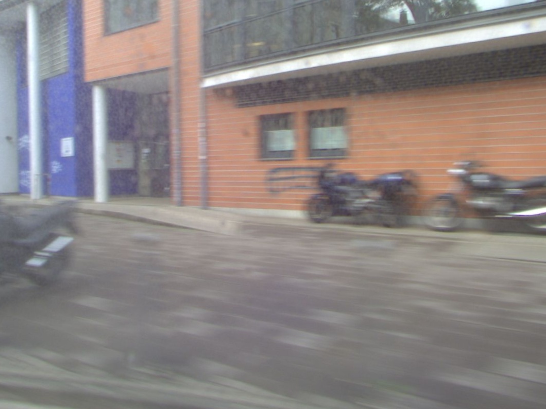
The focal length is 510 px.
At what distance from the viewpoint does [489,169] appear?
31.3 feet

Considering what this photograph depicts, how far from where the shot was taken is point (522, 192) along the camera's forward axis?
8738 mm

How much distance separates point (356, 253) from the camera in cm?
760

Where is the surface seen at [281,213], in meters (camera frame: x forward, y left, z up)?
(11.81, -0.17, -0.20)

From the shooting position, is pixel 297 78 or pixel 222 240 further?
pixel 297 78

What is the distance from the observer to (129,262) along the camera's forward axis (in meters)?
6.98

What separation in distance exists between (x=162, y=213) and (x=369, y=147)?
4.93 meters

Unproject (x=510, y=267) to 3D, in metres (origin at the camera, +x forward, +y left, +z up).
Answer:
(6.77, -2.91, -0.74)

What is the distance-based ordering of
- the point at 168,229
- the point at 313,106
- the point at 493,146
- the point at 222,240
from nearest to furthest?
the point at 222,240
the point at 493,146
the point at 168,229
the point at 313,106

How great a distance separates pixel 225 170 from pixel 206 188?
733 mm

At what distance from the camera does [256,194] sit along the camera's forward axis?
12110mm

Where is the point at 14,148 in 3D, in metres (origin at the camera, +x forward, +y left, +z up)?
(20.02, 10.86, 2.22)

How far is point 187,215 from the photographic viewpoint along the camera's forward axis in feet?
38.9

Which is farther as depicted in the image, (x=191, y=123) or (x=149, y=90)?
(x=149, y=90)

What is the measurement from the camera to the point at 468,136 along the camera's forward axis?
9.70 meters

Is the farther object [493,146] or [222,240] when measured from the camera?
[493,146]

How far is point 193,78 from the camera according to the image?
1289cm

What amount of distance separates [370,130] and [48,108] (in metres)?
12.4

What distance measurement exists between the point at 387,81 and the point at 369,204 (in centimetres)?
245

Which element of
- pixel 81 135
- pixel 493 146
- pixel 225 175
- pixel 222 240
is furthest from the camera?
pixel 81 135

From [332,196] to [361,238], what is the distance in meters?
1.58

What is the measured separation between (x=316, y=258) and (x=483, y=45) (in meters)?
4.62

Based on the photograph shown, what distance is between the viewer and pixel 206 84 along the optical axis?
12.2 m
